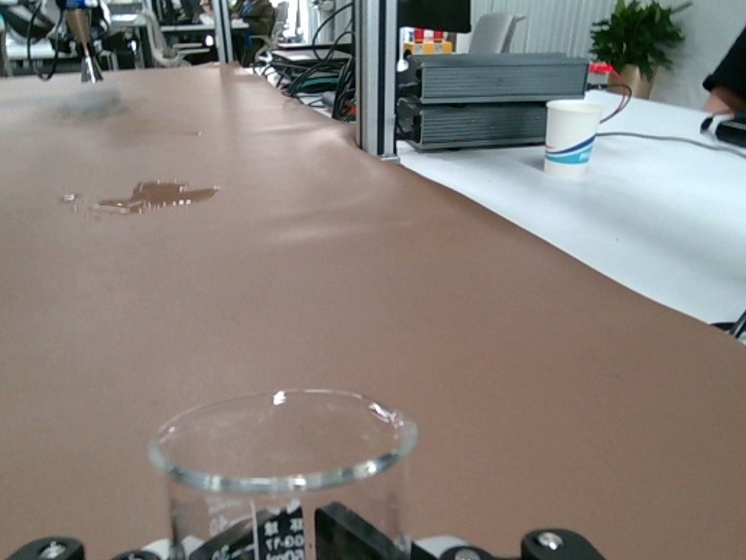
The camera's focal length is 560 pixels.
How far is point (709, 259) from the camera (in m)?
0.49
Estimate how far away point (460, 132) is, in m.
0.82
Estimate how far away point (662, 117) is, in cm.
101.8
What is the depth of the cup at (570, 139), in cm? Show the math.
True size ~ 5.6 cm
Opposite edges: (545, 138), (593, 140)
Size in pixels = sqrt((593 - 545)**2 + (140 - 138)**2) = 48 px
Distance from the camera = focal length * true size / size in pixels = 560 * 5.6 / 48 = 65.3 cm
